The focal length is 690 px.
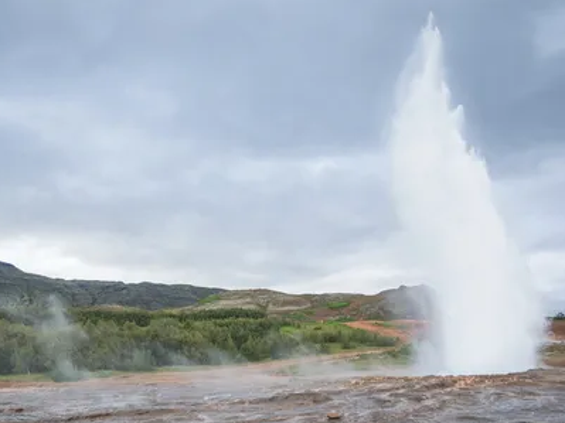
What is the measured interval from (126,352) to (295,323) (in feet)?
81.2

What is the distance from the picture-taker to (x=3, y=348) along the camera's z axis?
34336mm

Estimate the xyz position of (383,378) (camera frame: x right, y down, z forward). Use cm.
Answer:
(369, 615, 2534)

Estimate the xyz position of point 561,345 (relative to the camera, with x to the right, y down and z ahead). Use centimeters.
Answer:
(1641, 796, 4117)

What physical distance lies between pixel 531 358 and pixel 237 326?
75.7ft

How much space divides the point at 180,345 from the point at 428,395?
24764mm

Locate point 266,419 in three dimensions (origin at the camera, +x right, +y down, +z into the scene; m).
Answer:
(-0.36, 4.75, 15.59)

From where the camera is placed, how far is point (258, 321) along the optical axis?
50.5m

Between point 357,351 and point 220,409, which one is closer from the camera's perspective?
point 220,409

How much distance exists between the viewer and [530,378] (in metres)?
22.0

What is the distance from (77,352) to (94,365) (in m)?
1.16

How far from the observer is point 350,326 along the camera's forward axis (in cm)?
5674

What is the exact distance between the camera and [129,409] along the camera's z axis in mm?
18708

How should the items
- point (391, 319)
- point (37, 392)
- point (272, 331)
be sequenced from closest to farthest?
point (37, 392), point (272, 331), point (391, 319)

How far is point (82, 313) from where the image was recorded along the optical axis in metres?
52.7

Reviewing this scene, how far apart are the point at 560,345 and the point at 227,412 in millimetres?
29848

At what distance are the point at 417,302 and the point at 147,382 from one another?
176 feet

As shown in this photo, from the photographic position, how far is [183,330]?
44279 millimetres

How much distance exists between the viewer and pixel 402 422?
14039 millimetres

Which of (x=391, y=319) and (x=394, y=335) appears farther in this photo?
(x=391, y=319)

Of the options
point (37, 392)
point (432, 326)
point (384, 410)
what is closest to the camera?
point (384, 410)

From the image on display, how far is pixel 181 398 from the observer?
2191 centimetres

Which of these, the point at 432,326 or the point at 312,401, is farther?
the point at 432,326
